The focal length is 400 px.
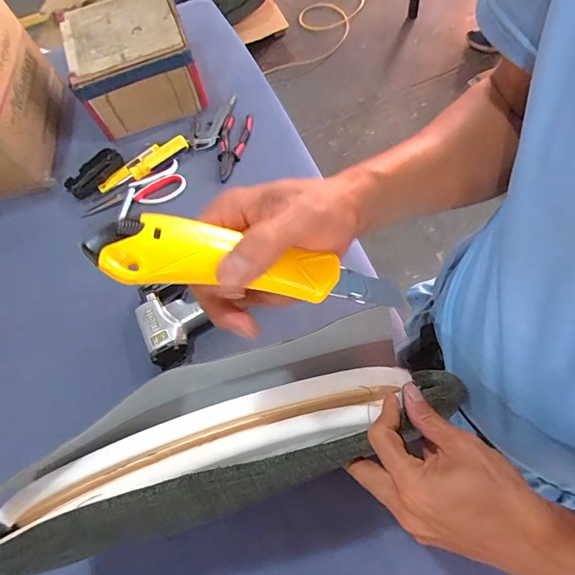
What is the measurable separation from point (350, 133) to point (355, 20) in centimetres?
71.8

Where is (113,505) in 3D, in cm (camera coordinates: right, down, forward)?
(-12.7, 16.0, 29.1)

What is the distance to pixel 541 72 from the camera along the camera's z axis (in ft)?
0.71

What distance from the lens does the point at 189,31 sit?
2.796ft

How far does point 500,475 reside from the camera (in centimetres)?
25.1

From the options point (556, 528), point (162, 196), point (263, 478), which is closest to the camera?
point (556, 528)

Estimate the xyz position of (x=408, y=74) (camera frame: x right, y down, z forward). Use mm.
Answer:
(562, -984, 1835)

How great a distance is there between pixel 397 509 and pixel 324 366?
5.14 inches

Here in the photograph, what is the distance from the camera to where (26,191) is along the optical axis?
75.0 cm

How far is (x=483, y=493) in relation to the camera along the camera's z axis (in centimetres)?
24.1

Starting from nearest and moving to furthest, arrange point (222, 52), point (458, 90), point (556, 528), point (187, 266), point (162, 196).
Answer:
1. point (187, 266)
2. point (556, 528)
3. point (162, 196)
4. point (222, 52)
5. point (458, 90)

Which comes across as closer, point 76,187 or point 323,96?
point 76,187

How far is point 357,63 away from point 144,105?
146.4 cm

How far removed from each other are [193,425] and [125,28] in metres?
0.74

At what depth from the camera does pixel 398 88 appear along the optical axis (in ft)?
5.93

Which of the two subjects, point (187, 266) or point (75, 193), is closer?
point (187, 266)

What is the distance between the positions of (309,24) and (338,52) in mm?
272

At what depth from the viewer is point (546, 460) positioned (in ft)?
1.04

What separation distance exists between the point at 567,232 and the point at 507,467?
0.15m

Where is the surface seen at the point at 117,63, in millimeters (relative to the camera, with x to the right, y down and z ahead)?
(-292, -385, 681)

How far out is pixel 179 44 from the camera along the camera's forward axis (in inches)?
27.11

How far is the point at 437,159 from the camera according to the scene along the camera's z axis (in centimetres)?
30.0
